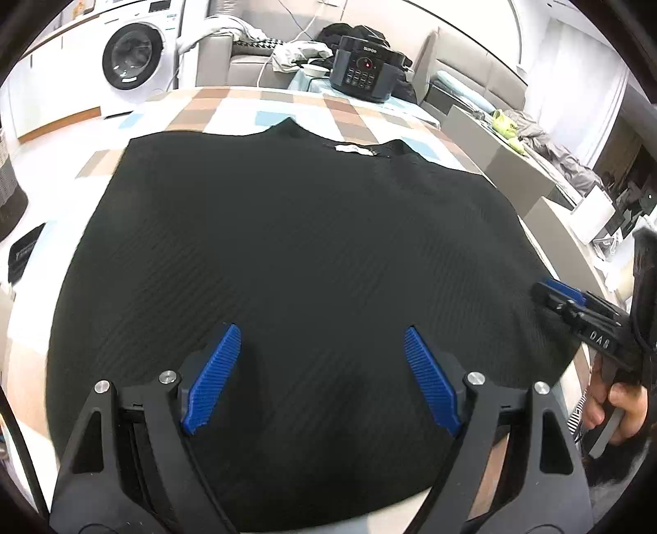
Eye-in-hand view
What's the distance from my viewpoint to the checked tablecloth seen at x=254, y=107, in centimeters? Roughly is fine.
Approximately 38 centimeters.
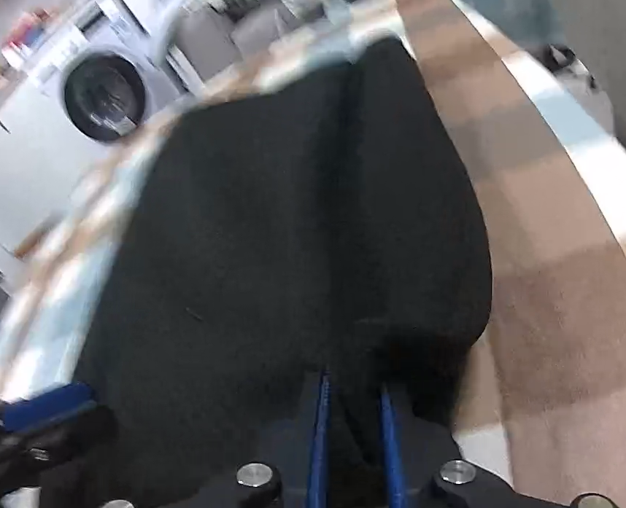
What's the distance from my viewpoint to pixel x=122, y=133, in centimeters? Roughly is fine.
Approximately 217 centimeters.
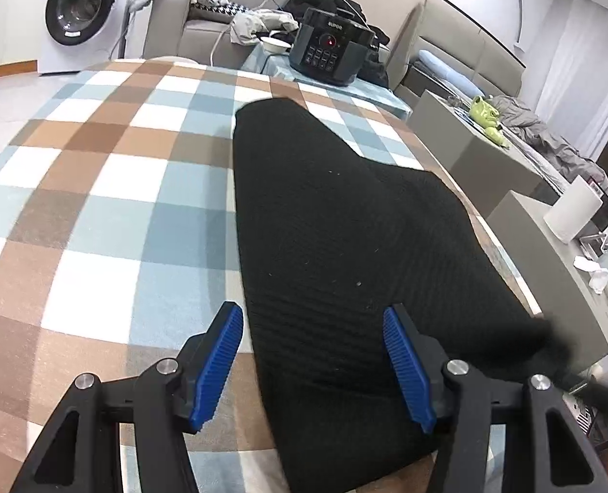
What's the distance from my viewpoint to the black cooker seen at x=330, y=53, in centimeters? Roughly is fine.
Approximately 93 centimeters.
